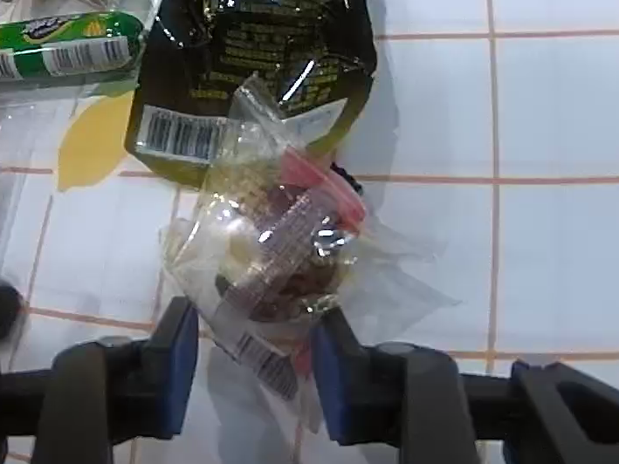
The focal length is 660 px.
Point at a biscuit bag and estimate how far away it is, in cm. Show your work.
Position in the image: (284, 17)
Endpoints: (146, 41), (370, 87)
Apparent size = √((370 - 146)² + (87 - 41)²) = 229 px
True size ≈ 7.0 cm
Distance = focal length × true size / apparent size = 660 × 7.0 / 229 = 20.2 cm
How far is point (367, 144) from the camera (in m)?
0.194
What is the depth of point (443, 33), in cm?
20.0
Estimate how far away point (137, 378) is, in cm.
9.8
